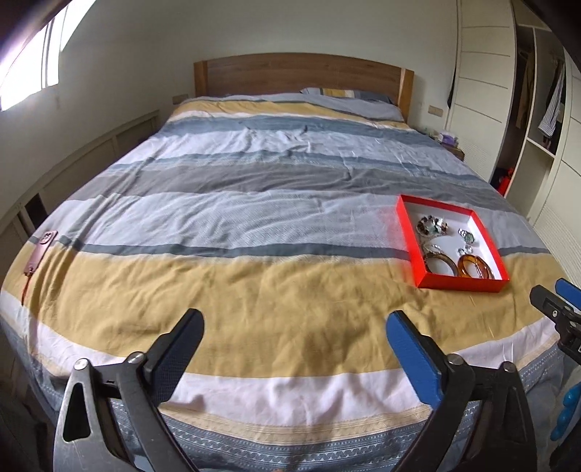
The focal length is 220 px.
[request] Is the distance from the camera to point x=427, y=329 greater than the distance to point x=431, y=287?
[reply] No
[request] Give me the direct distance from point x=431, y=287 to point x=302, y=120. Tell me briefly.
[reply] It comes to 43.1 inches.
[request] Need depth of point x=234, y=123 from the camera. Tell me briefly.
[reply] 40.0 inches from the camera.
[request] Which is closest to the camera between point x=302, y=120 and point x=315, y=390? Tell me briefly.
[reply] Going with point x=315, y=390.
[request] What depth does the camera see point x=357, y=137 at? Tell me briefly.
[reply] 34.7 inches.
